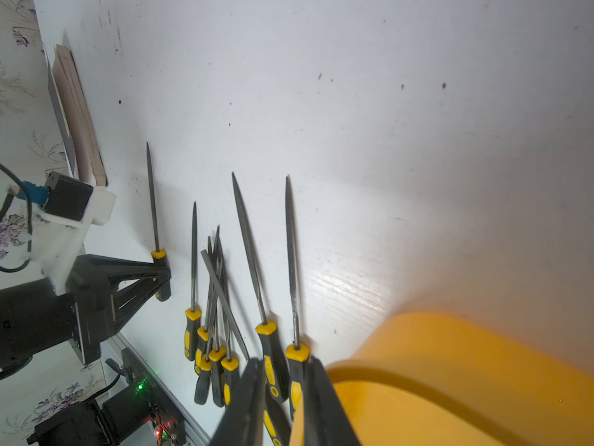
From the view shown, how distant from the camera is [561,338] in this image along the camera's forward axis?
4.41 inches

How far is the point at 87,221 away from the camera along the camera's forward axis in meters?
0.218

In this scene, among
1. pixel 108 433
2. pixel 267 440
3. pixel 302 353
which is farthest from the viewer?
pixel 108 433

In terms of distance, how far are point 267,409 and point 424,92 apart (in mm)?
235

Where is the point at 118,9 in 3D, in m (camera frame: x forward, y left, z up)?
(0.246, 0.178, 0.197)

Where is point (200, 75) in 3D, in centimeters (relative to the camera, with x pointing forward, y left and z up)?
(19.8, 7.6, 10.7)

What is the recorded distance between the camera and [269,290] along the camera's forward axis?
205mm

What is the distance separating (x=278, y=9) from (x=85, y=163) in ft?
1.145

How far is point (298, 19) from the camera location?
144mm

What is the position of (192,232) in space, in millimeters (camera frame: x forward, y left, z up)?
(248, 103, -9)

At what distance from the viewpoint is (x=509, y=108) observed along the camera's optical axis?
0.345ft

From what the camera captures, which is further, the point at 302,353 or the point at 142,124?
the point at 142,124

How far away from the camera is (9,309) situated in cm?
18.6

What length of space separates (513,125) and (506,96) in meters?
0.011

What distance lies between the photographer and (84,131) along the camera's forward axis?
0.341 metres

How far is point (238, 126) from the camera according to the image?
187mm

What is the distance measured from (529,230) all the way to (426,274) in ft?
0.140

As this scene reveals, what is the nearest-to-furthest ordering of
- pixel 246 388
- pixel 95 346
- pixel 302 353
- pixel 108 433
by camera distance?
pixel 246 388 → pixel 302 353 → pixel 95 346 → pixel 108 433

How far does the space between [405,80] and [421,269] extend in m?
0.084

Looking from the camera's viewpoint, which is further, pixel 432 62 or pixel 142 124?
pixel 142 124

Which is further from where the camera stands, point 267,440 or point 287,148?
point 267,440

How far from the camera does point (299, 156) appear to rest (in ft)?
0.534

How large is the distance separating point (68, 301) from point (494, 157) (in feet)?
1.009
